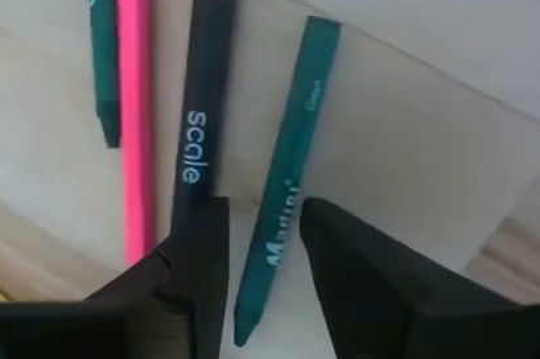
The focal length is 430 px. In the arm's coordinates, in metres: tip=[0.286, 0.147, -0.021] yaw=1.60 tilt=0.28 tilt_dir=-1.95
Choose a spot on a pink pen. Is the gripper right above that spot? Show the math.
Pink pen: pixel (132, 71)
Where the gripper would land: (272, 213)
Gap right in the picture: about -0.033 m
Gap up in the picture: about 0.036 m
Picture right, in the arm's axes = (cos(yaw), sin(yaw)) = (cos(1.60), sin(1.60)) = (-0.029, 1.000)
Picture up, in the arm's axes = (-sin(yaw), cos(yaw)) = (-1.000, -0.029)
Move = gap right * picture right + gap up * picture up = -0.033 * (-0.029, 1.000) + 0.036 * (-1.000, -0.029) = (-0.035, -0.034) m
Target = tip + move = (0.286, 0.147) + (-0.035, -0.034) = (0.251, 0.113) m
Length of the move = sqrt((-0.035)^2 + (-0.034)^2) = 0.049 m
Lined up (within 0.02 m)? 0.049 >= 0.02, so no
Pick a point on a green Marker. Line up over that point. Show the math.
Green Marker: pixel (285, 176)
Where the gripper would land: (272, 213)
Gap right in the picture: about 0.003 m
Gap up in the picture: about 0.013 m
Picture right, in the arm's axes = (cos(yaw), sin(yaw)) = (cos(1.60), sin(1.60)) = (-0.029, 1.000)
Picture up, in the arm's axes = (-sin(yaw), cos(yaw)) = (-1.000, -0.029)
Move = gap right * picture right + gap up * picture up = 0.003 * (-0.029, 1.000) + 0.013 * (-1.000, -0.029) = (-0.013, 0.003) m
Target = tip + move = (0.286, 0.147) + (-0.013, 0.003) = (0.273, 0.150) m
Length of the move = sqrt((-0.013)^2 + 0.003^2) = 0.013 m
Lined up before the move (within 0.02 m)? 0.013 < 0.02, so yes
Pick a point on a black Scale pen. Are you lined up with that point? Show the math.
Black Scale pen: pixel (207, 57)
Where the gripper would land: (272, 213)
Gap right in the picture: about -0.015 m
Gap up in the picture: about 0.039 m
Picture right, in the arm's axes = (cos(yaw), sin(yaw)) = (cos(1.60), sin(1.60)) = (-0.029, 1.000)
Picture up, in the arm's axes = (-sin(yaw), cos(yaw)) = (-1.000, -0.029)
Move = gap right * picture right + gap up * picture up = -0.015 * (-0.029, 1.000) + 0.039 * (-1.000, -0.029) = (-0.039, -0.016) m
Target = tip + move = (0.286, 0.147) + (-0.039, -0.016) = (0.247, 0.131) m
Length of the move = sqrt((-0.039)^2 + (-0.016)^2) = 0.042 m
Lined up (within 0.02 m)? 0.042 >= 0.02, so no
